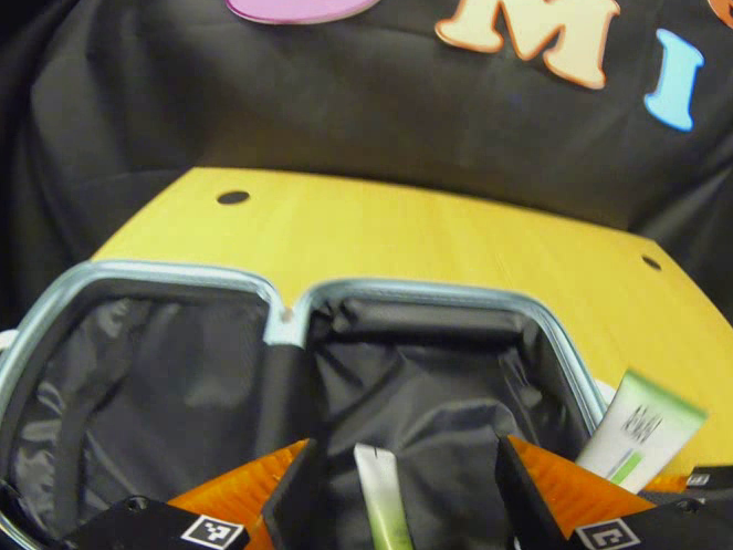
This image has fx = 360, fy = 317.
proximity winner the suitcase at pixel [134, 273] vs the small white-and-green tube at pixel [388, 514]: The small white-and-green tube.
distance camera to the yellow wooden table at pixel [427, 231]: 0.524 metres.
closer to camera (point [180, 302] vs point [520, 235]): Point [180, 302].
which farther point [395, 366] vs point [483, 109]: Point [483, 109].
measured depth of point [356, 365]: 0.275 metres.
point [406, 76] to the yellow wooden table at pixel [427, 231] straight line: 0.301 metres.
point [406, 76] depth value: 0.497 metres.
